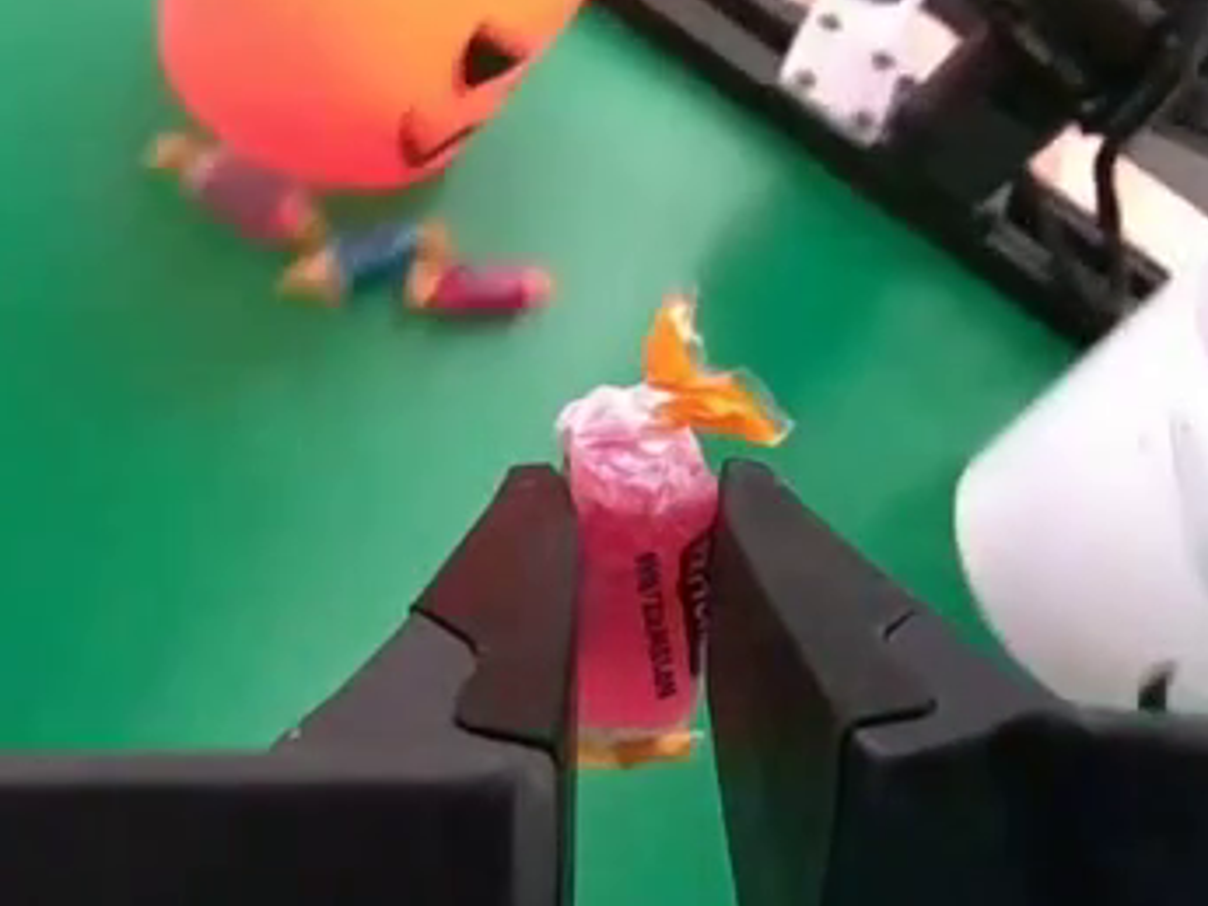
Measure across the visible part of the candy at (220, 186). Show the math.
Real size ≈ 5.7 cm
Edges: (148, 152), (323, 234)
Size in the image = √((323 − 148)² + (234 − 152)²) = 193 px
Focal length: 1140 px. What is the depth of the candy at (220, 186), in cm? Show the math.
Depth = focal length × real size ÷ size in the image = 1140 × 5.7 ÷ 193 = 33.7 cm
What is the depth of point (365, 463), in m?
0.315
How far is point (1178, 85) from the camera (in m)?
0.409
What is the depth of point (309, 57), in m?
0.319
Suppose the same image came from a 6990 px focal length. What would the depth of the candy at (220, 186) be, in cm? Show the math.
Depth = focal length × real size ÷ size in the image = 6990 × 5.7 ÷ 193 = 206.4 cm
